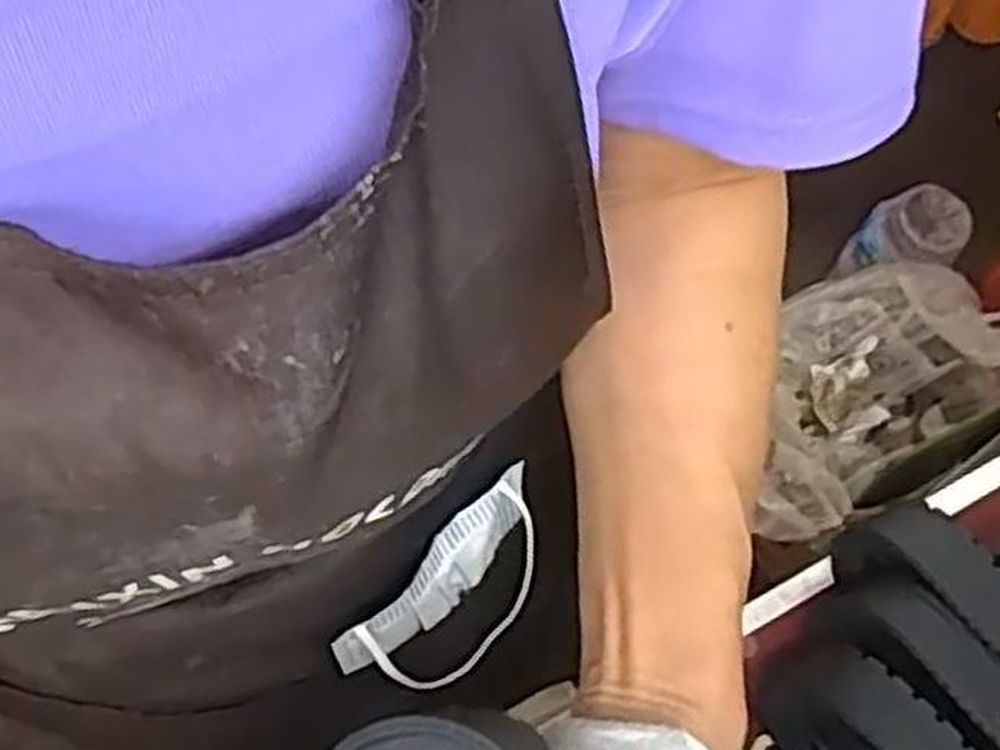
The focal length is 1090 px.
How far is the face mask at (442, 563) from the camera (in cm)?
39.1
